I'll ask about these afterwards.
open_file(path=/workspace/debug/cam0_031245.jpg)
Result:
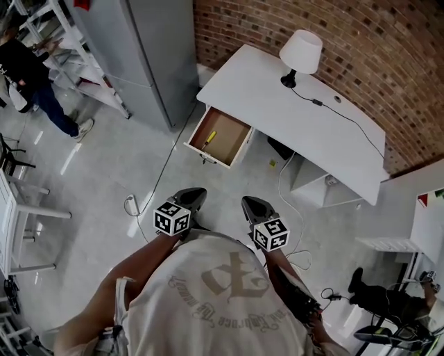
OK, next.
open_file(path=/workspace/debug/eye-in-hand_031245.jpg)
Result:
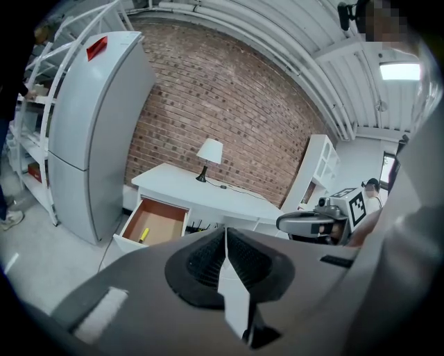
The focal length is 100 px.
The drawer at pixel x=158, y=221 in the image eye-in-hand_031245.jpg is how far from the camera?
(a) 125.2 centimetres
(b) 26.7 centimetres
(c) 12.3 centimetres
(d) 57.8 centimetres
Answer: (d) 57.8 centimetres
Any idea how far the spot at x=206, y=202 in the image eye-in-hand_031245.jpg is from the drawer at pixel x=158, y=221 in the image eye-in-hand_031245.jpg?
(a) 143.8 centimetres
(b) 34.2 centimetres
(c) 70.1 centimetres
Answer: (b) 34.2 centimetres
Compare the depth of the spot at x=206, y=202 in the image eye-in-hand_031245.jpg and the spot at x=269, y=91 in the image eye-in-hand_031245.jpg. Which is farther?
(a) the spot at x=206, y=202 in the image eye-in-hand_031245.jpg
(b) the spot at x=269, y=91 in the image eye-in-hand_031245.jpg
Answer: (b) the spot at x=269, y=91 in the image eye-in-hand_031245.jpg
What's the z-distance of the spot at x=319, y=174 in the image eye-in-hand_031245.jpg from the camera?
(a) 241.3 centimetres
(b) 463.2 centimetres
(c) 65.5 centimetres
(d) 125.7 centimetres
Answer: (d) 125.7 centimetres
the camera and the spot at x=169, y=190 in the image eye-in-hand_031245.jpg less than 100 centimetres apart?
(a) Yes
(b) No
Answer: (a) Yes
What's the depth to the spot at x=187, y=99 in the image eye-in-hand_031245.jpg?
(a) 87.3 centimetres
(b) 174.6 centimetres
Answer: (a) 87.3 centimetres
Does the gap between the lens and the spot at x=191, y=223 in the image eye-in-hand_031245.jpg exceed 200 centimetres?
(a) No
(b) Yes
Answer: (a) No
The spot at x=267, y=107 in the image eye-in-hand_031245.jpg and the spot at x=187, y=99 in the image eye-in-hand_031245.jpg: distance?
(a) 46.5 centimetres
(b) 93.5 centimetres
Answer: (b) 93.5 centimetres
